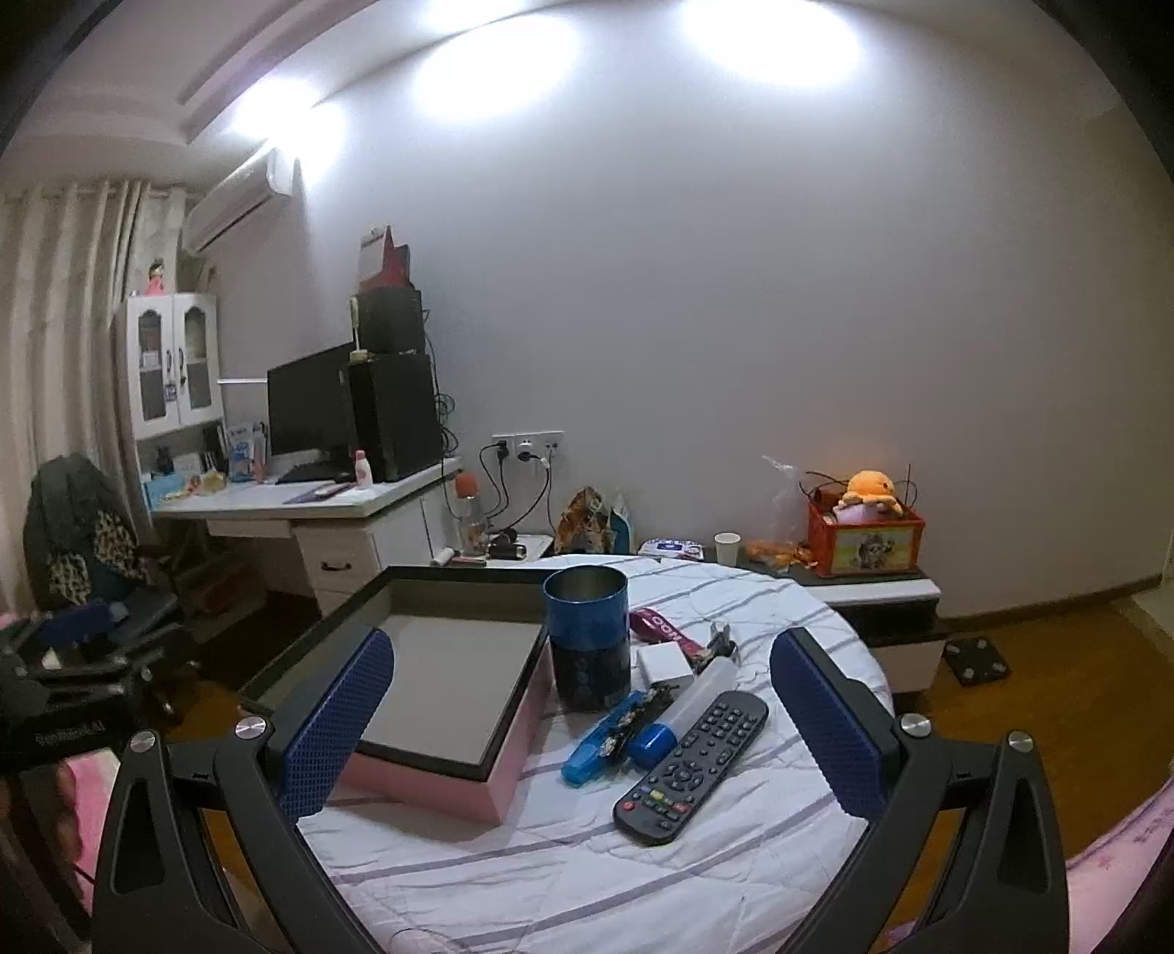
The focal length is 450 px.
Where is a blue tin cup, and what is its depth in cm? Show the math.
Location: (587, 639)
Opposite edges: (549, 641), (629, 636)
Size in pixels = √((629 − 549)² + (641 − 636)²) = 80 px
Physical size ≈ 6.1 cm
Distance = focal length × physical size ÷ size in pixels = 450 × 6.1 ÷ 80 = 34.3 cm
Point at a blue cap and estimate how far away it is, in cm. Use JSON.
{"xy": [653, 746], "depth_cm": 27.6}
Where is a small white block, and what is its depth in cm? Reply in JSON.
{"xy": [662, 664], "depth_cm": 36.8}
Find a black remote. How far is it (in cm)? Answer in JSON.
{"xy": [695, 754], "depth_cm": 26.8}
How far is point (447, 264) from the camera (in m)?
1.315
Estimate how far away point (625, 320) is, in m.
1.244
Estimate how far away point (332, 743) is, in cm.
7.1
